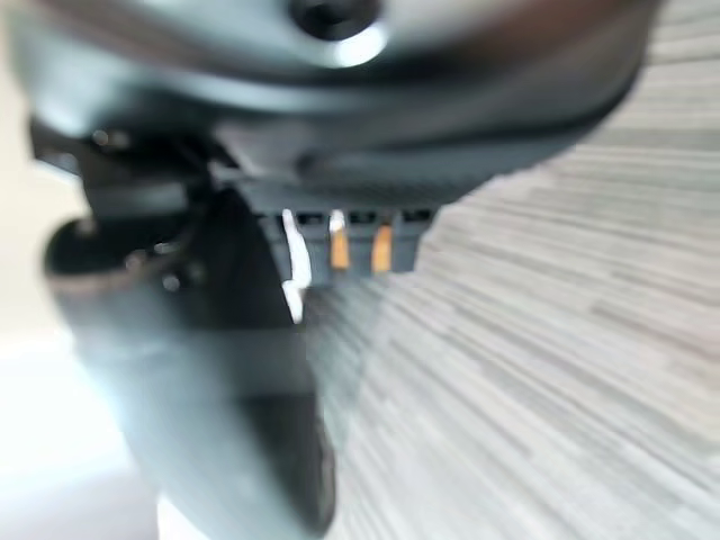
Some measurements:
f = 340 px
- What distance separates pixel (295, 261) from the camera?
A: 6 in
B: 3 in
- A
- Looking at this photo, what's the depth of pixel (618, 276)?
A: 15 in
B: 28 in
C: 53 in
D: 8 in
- B
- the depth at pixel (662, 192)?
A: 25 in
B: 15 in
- A
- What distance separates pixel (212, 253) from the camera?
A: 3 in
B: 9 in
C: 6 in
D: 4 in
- A
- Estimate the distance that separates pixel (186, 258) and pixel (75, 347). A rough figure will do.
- 1 in
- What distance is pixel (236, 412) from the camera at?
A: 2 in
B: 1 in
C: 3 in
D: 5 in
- C
